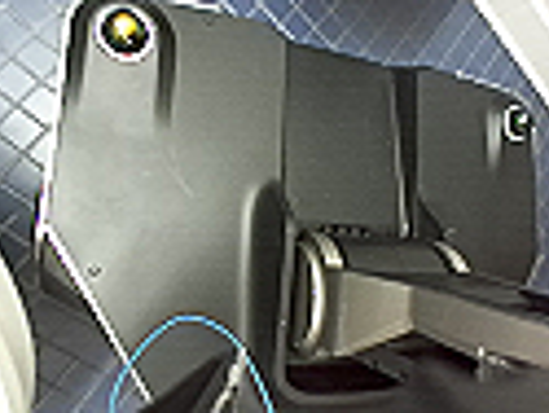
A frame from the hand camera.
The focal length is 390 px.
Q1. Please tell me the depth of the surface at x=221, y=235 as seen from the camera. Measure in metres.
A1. 0.413 m

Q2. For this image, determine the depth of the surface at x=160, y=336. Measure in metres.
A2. 0.377 m

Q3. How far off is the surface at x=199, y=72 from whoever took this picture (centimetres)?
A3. 42.9 cm

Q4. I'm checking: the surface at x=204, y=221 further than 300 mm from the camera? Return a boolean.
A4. true

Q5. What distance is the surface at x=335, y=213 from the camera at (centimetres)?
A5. 49.2 cm

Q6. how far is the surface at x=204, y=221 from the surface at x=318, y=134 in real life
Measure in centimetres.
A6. 19.6 cm

